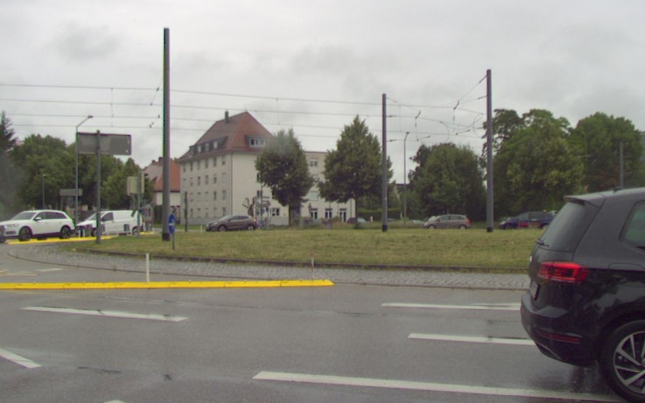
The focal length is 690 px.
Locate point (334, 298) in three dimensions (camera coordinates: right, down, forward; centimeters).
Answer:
(18, 143, 1045)

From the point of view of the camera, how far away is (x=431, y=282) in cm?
1212

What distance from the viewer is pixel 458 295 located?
35.9 ft

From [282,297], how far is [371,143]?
6550 centimetres

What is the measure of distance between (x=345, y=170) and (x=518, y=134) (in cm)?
1924

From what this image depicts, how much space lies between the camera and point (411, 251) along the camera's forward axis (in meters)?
17.2

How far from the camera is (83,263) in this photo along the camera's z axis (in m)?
17.0

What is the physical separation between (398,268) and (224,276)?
3.48m

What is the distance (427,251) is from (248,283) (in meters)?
6.23

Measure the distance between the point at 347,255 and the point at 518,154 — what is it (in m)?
61.1

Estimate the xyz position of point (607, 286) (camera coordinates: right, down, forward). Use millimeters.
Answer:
(2002, 583, 4940)

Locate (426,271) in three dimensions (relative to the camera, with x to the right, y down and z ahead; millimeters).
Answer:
(2012, 1323, 13489)

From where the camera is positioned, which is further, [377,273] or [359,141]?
[359,141]

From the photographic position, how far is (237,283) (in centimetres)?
1203

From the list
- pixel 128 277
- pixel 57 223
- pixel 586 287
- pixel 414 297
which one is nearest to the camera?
pixel 586 287

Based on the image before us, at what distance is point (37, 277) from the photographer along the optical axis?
46.8 ft

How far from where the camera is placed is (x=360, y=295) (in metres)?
10.6

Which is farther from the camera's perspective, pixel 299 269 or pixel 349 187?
pixel 349 187

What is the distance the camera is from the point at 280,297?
10.8 metres

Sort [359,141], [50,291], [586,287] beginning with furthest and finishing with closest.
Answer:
[359,141], [50,291], [586,287]

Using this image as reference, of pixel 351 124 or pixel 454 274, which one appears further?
pixel 351 124

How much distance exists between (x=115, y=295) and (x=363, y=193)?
67.0 meters

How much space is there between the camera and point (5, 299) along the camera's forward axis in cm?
1083
